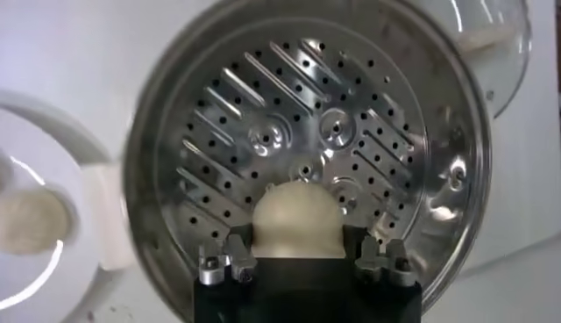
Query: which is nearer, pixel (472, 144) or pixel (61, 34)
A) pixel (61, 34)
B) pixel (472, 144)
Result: B
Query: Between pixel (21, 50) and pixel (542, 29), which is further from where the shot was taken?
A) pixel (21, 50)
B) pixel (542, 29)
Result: B
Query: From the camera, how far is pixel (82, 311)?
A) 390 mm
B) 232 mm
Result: A
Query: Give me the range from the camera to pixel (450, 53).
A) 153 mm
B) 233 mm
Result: B
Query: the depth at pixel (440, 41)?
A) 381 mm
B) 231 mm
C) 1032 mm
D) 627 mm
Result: B
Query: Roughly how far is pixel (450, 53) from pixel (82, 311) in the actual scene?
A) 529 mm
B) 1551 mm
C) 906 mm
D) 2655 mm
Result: A
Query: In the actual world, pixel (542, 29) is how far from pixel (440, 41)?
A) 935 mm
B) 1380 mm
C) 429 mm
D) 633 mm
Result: C
